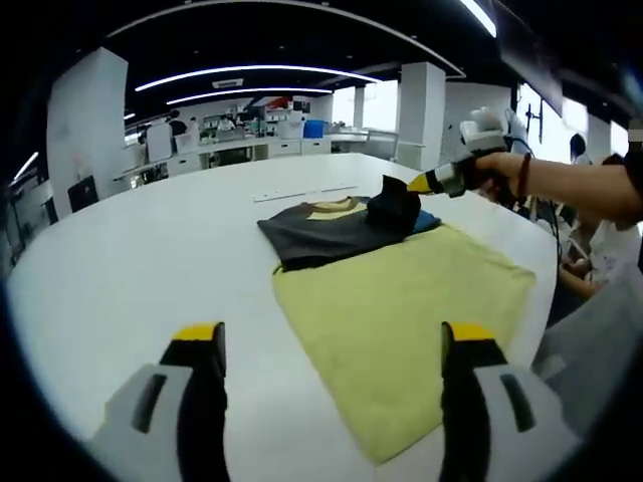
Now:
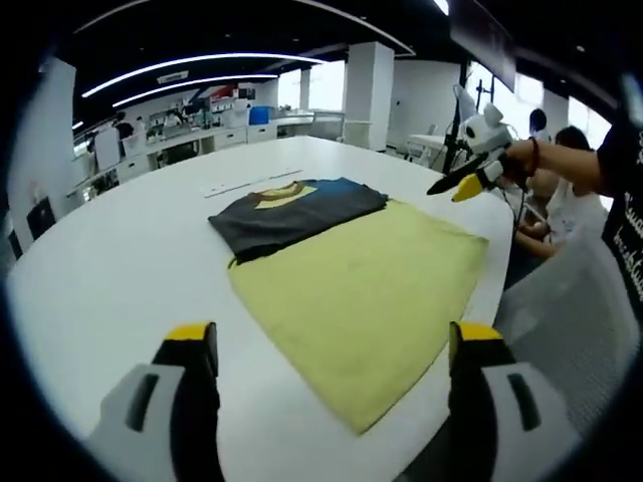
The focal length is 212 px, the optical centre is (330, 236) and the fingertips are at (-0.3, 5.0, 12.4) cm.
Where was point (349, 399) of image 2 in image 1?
[374, 427]
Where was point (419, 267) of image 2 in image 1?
[467, 296]
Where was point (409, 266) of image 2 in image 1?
[457, 294]
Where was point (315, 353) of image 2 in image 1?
[350, 376]
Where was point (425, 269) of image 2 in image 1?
[472, 299]
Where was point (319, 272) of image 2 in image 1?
[368, 291]
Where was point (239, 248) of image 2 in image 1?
[287, 256]
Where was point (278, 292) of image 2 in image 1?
[323, 307]
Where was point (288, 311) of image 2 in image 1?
[331, 328]
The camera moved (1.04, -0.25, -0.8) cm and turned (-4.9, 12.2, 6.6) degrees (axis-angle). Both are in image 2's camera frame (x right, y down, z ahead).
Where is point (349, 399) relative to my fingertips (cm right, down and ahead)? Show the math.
Match in image 1: (374, 427)
Lens distortion: too large to triangulate
Depth ≈ 13.5 cm
Right of the camera ≈ 1.5 cm
Down from the camera ≈ 13.3 cm
From the fingertips = (right, down, depth) - fingertips = (1.5, 13.3, 13.5) - (-0.3, 5.0, 12.4) = (1.8, 8.3, 1.1) cm
Between the fingers? no
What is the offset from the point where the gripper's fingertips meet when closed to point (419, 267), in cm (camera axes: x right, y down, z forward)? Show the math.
Match in image 1: (467, 296)
Lens distortion: too large to triangulate
Depth ≈ 27.5 cm
Right of the camera ≈ 12.4 cm
Down from the camera ≈ 4.3 cm
From the fingertips = (right, down, depth) - fingertips = (12.4, 4.3, 27.5) - (-0.3, 5.0, 12.4) = (12.7, -0.7, 15.1) cm
Between the fingers? no
